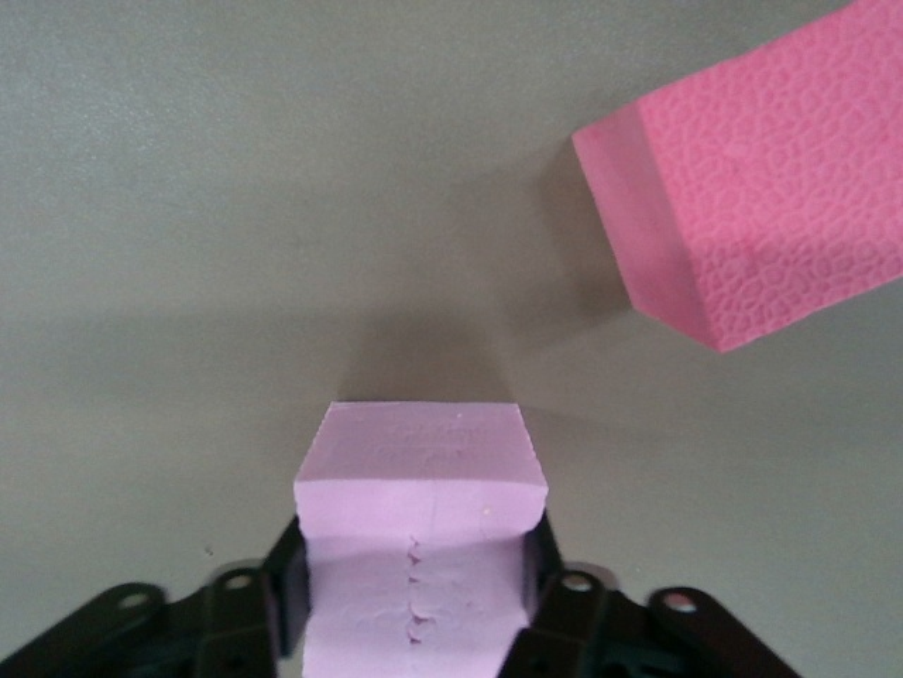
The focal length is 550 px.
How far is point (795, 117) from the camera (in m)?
0.11
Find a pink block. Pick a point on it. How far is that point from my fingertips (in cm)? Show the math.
Where the fingertips would meet: at (421, 552), depth ≈ 16.4 cm
Pink block: at (748, 182), depth ≈ 11.1 cm
Forward = object depth - fingertip depth = 11.1 - 16.4 = -5.3 cm
Right of the fingertips ≈ 7.0 cm
Down from the fingertips ≈ -9.5 cm
Straight-line distance = sqrt(forward^2 + right^2 + down^2) = sqrt((-5.3)^2 + 7.0^2 + (-9.5)^2) = 12.9 cm
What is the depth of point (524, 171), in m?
0.17
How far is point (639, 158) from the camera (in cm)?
11.9
